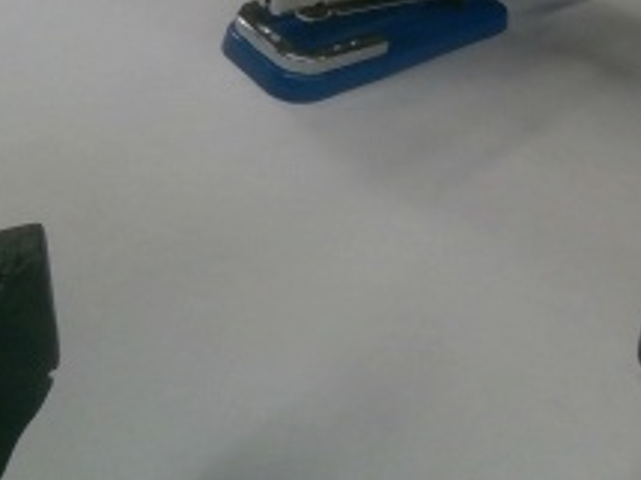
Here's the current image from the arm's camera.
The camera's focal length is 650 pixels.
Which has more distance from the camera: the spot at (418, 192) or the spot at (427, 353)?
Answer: the spot at (418, 192)
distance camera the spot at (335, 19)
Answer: approx. 252 mm
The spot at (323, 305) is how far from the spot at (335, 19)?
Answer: approx. 126 mm
